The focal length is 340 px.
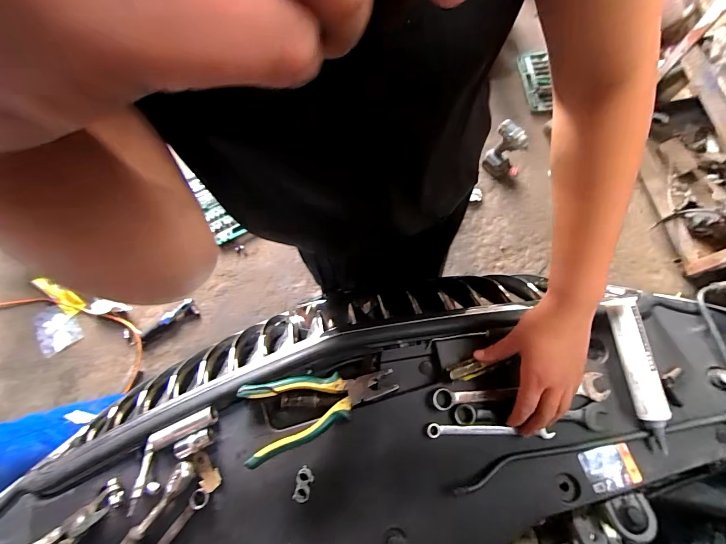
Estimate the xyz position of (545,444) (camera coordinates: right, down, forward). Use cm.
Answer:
(22.4, 21.1, 42.1)

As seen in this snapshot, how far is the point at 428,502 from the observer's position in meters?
0.411

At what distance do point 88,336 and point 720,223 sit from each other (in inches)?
94.50

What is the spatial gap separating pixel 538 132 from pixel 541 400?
1.462 meters

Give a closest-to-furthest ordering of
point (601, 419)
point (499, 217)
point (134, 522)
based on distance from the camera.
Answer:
point (134, 522), point (601, 419), point (499, 217)

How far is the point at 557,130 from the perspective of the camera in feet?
1.100

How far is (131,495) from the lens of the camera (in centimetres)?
39.1

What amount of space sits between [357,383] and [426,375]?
0.092 meters

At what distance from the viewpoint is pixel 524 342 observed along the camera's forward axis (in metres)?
0.379

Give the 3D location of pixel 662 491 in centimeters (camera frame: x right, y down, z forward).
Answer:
(38.6, 28.3, 44.3)

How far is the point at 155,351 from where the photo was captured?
1285 millimetres

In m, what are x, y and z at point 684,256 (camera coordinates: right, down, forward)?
(1.221, -0.060, 1.307)

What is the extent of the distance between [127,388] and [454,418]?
133.8cm

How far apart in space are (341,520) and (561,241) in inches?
15.93

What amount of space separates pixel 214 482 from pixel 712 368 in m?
0.647

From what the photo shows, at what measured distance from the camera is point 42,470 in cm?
44.7

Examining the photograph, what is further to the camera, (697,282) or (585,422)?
(697,282)

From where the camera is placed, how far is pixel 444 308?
19.85 inches

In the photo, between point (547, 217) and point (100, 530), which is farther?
point (547, 217)

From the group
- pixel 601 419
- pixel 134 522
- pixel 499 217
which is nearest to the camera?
pixel 134 522

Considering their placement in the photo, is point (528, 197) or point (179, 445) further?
point (528, 197)

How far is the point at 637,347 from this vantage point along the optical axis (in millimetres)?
419

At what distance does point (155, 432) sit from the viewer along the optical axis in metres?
0.419
